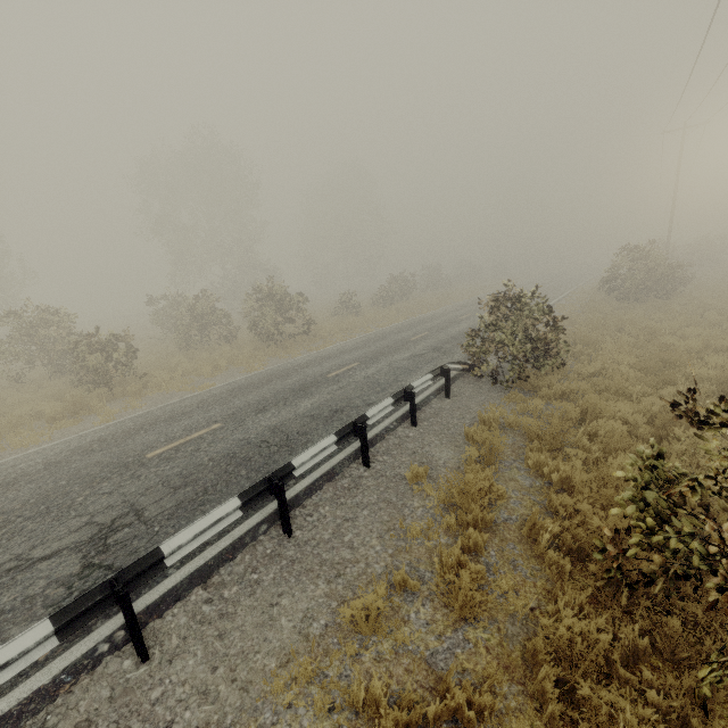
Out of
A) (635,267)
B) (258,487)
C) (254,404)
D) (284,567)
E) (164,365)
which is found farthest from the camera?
(635,267)

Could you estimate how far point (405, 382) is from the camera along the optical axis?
431 inches

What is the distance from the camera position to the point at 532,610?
3.94m

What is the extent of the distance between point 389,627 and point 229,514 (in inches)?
94.2

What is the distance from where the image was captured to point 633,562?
3805 mm

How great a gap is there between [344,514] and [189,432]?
494cm

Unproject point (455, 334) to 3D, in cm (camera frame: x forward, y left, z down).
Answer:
(1684, -424, -134)

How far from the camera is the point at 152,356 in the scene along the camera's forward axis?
754 inches

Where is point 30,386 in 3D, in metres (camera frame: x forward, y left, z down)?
(14.91, 13.68, 0.91)

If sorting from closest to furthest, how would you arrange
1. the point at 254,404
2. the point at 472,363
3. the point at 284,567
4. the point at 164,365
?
the point at 284,567, the point at 254,404, the point at 472,363, the point at 164,365

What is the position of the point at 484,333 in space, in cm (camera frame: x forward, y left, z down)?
(1027, -339, -85)

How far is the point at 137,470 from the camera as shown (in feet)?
23.3

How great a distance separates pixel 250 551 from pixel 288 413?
4.46 metres

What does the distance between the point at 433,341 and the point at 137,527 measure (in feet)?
41.6

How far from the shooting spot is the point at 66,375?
1611cm

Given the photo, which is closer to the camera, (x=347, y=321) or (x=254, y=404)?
(x=254, y=404)

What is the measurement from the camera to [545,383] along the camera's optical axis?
380 inches

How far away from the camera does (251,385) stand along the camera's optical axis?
1225 cm

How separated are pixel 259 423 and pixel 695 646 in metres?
7.88

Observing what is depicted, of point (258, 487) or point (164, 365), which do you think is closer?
point (258, 487)

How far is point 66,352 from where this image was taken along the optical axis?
16.5 m

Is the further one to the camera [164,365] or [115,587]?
[164,365]
